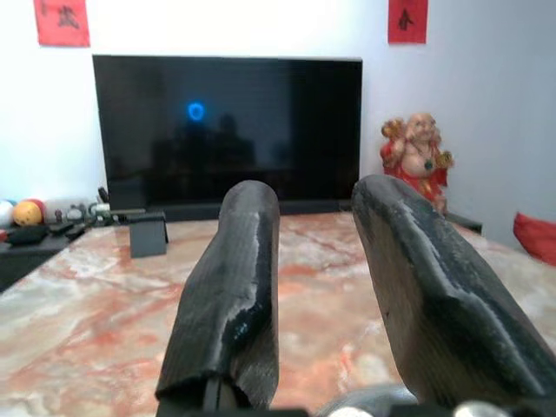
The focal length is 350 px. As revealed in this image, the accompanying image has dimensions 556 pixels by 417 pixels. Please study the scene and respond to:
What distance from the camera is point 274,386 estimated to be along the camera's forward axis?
0.08 metres

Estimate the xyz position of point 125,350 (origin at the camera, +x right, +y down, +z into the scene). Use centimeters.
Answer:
(-16.2, 15.4, 37.4)

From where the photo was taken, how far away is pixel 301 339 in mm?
377

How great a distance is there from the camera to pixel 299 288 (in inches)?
19.52

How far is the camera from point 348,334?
382 mm

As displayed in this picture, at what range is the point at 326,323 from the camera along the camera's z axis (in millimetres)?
405

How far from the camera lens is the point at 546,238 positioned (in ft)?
3.10

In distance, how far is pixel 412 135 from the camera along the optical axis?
58.09 inches

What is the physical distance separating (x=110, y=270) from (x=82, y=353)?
0.24m

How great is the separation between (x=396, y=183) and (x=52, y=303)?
54.5 cm

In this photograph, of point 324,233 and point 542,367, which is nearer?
point 542,367

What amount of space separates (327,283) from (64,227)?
45.87 inches

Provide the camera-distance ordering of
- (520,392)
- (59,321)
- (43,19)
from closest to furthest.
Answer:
(520,392)
(59,321)
(43,19)

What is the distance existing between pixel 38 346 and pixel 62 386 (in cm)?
9.5

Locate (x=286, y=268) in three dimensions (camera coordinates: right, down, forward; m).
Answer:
(0.016, 0.099, 0.570)

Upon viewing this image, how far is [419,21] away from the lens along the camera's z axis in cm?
149.2

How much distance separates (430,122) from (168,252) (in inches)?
49.92

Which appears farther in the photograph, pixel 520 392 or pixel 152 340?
pixel 152 340

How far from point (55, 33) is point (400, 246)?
167.6 cm

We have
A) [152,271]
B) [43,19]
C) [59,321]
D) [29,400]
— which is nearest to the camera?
[29,400]

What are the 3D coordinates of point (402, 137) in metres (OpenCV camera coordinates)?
(0.543, -0.298, 1.490)

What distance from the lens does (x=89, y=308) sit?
46.6 cm

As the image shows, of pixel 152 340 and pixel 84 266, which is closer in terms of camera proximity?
pixel 152 340
